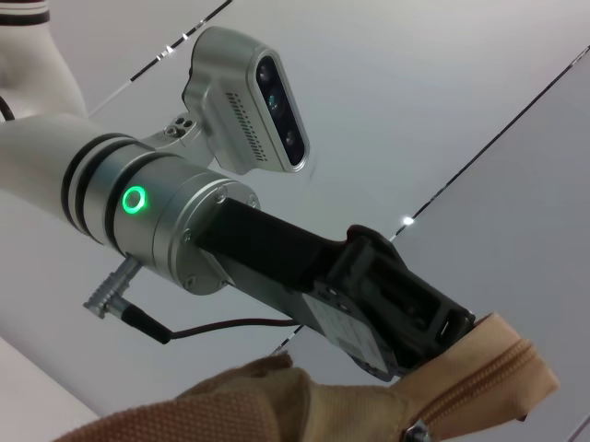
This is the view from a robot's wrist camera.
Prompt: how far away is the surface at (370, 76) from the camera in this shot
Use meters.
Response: 0.800m

